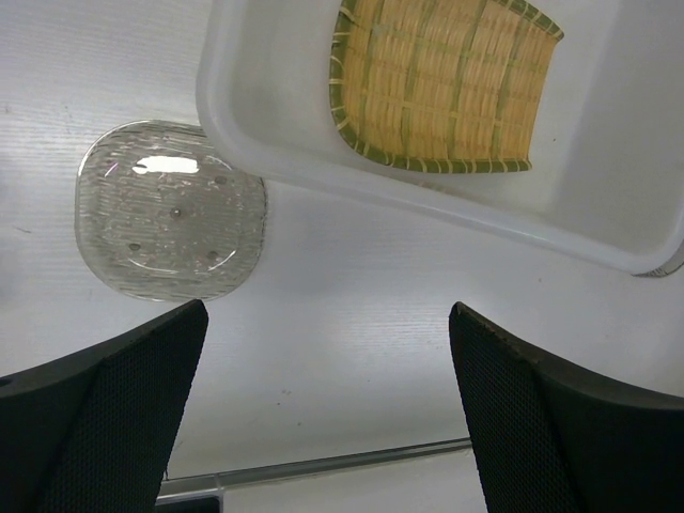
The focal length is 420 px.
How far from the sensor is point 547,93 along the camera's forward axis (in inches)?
16.74

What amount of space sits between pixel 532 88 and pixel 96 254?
0.41 m

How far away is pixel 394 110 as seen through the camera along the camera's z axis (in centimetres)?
37.0

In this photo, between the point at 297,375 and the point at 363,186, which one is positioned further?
the point at 297,375

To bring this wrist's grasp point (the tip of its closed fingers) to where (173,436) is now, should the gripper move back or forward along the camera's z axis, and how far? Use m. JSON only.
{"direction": "back", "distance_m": 0.027}

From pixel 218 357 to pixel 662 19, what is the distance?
52.1 cm

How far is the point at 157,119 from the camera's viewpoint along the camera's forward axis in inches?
13.04

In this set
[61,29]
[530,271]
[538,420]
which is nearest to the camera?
[538,420]

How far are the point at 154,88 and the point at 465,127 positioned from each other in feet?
0.88

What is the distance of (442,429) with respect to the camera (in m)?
0.49

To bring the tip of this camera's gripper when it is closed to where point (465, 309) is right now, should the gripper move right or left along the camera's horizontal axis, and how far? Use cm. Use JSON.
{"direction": "right", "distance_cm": 4.6}

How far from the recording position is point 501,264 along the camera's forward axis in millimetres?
457

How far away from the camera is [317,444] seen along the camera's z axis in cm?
44.4

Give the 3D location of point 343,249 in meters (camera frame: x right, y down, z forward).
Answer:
(0.002, -0.010, 0.402)

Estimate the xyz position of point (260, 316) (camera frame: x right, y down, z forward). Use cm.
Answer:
(-7.6, 5.3, 39.3)

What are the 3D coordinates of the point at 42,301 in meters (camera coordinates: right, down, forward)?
(-0.245, 0.034, 0.339)

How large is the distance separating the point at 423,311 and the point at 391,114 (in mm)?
201

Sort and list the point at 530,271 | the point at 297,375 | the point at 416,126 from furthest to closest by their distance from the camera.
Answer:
the point at 530,271 > the point at 297,375 > the point at 416,126

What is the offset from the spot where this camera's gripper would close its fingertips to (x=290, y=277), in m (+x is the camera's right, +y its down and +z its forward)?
(-0.042, -0.001, 0.243)

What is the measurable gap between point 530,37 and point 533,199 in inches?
6.23

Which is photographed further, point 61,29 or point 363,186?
point 61,29

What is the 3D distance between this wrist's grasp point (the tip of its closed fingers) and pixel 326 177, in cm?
12.5

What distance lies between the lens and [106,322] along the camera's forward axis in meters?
0.36

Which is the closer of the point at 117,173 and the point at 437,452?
the point at 117,173

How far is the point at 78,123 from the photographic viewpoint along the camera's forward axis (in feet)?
1.04

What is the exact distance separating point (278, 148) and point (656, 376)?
61.5 cm

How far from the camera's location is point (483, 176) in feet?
1.38
